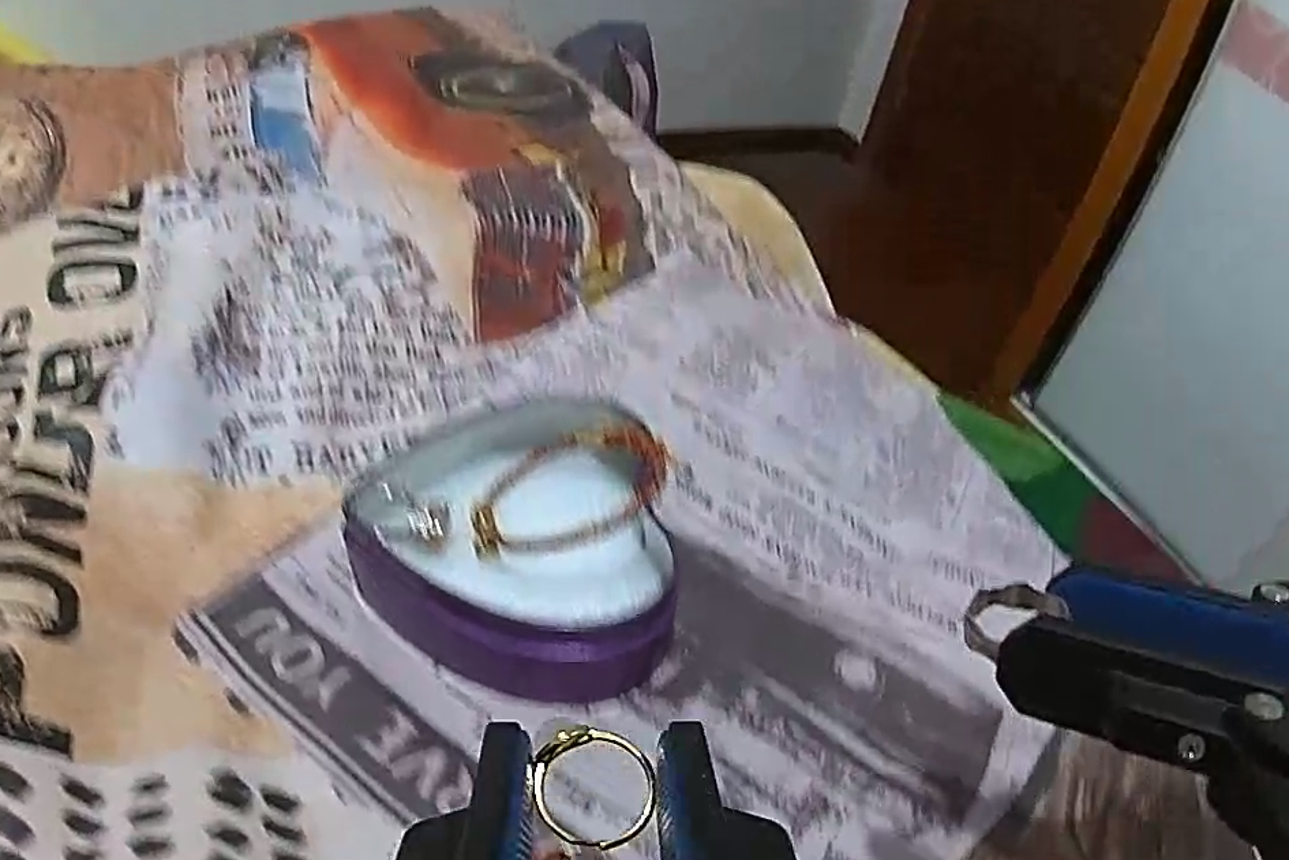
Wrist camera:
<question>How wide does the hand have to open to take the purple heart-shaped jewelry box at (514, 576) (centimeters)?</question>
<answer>9.3 cm</answer>
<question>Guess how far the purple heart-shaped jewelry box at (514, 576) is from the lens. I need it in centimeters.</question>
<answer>22.7 cm</answer>
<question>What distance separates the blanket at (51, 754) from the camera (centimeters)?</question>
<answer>17.1 cm</answer>
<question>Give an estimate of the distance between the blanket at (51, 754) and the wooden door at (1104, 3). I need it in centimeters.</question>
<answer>203.6 cm</answer>
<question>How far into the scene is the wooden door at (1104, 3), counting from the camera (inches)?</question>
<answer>50.4 in</answer>
